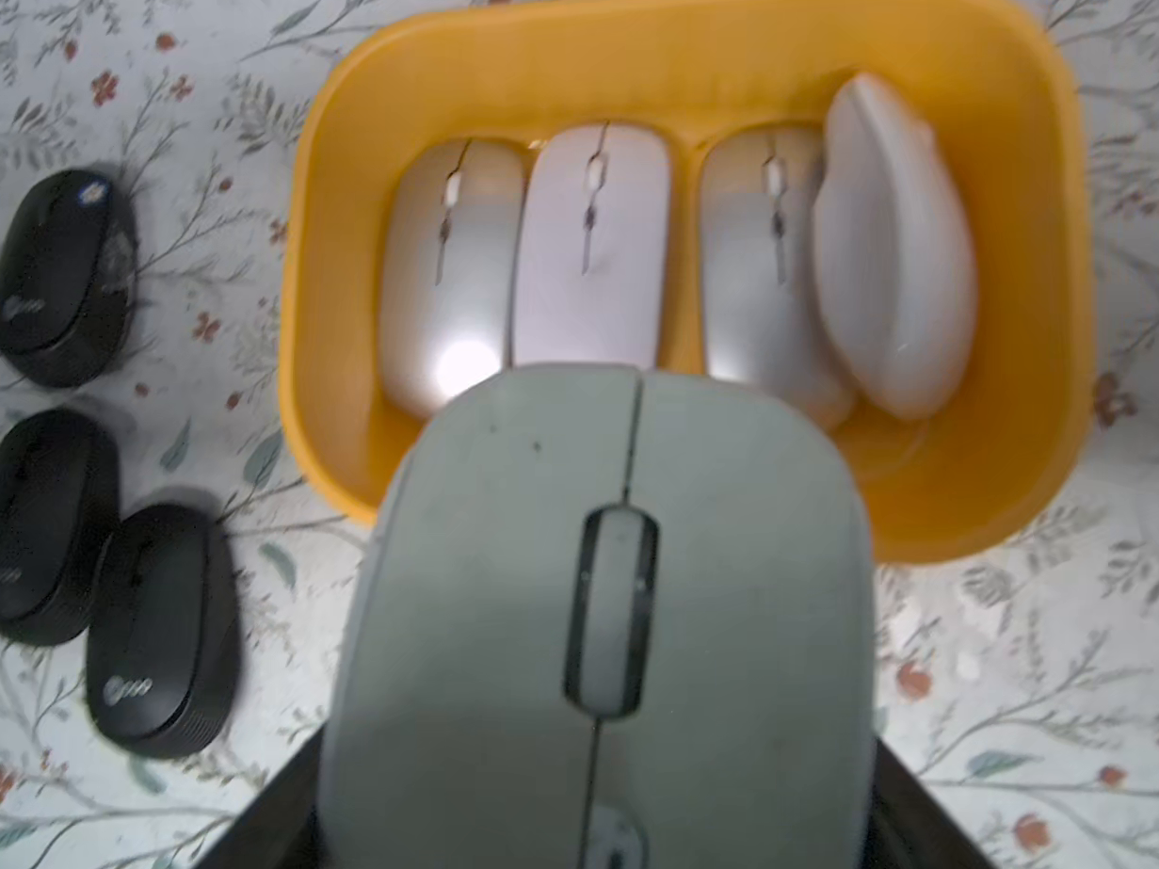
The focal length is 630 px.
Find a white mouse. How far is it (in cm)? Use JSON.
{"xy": [595, 242], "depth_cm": 24.1}
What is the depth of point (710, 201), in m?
0.24
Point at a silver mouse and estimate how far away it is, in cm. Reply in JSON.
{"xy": [450, 273], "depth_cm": 24.9}
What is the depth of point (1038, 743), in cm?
22.2
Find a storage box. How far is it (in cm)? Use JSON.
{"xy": [700, 9], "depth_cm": 20.3}
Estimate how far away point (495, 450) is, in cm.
7.4
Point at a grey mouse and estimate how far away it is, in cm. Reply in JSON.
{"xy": [603, 616], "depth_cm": 6.9}
